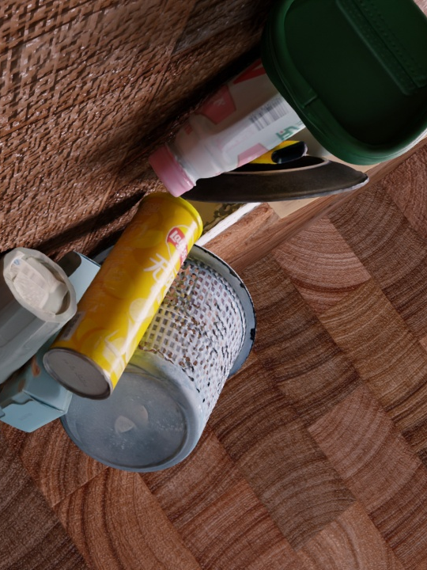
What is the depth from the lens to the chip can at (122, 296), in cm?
69.1
